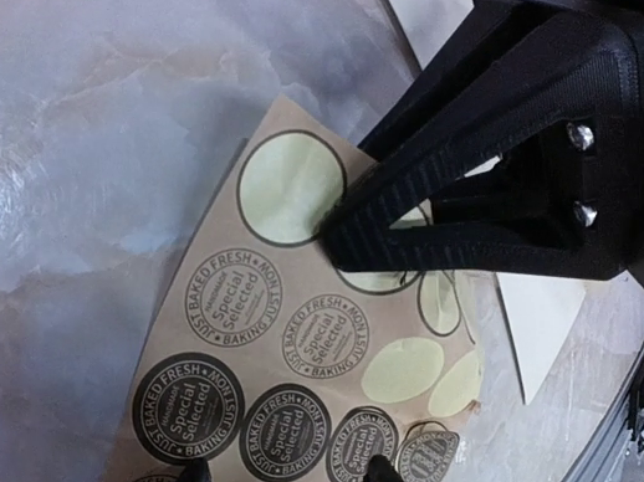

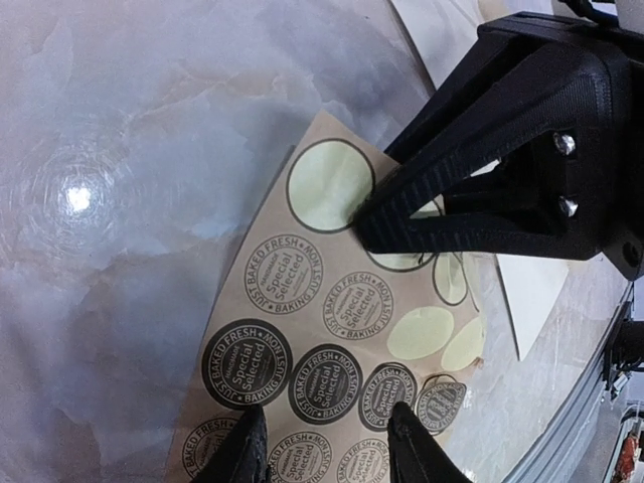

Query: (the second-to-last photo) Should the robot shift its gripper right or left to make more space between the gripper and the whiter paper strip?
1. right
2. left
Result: 2
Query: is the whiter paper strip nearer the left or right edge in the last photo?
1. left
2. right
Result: 2
